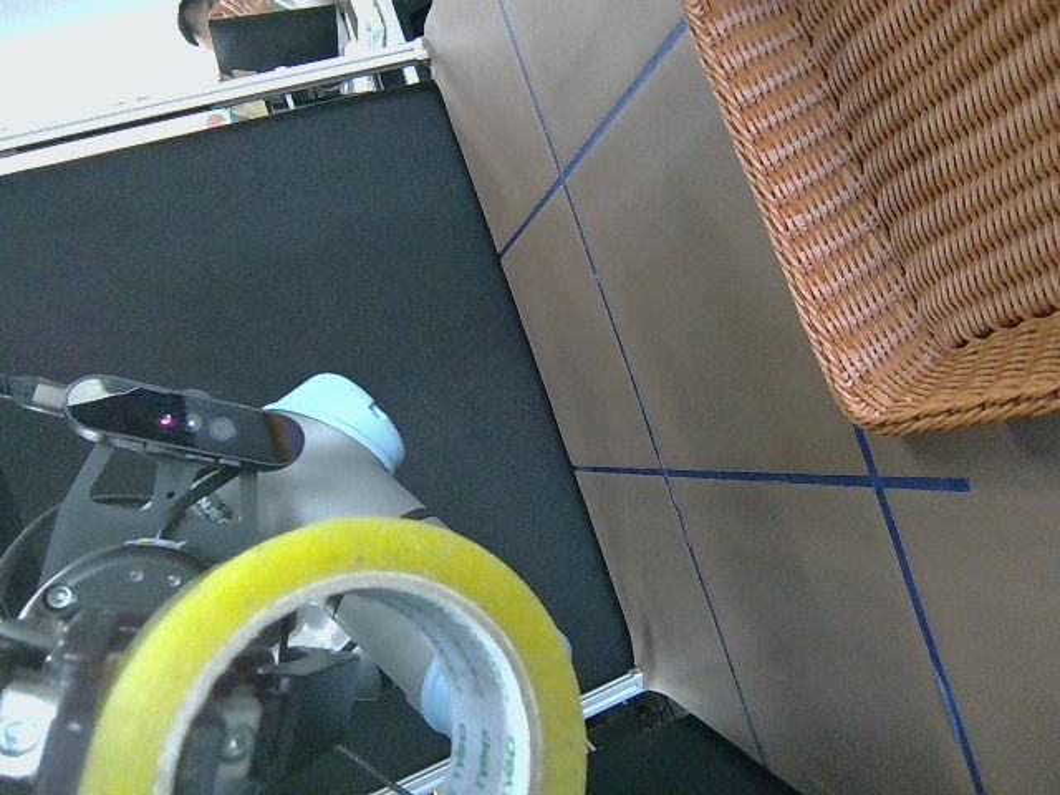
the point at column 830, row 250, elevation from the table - 43 mm
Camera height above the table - 376 mm
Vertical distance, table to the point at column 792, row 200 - 53 mm
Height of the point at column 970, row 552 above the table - 0 mm
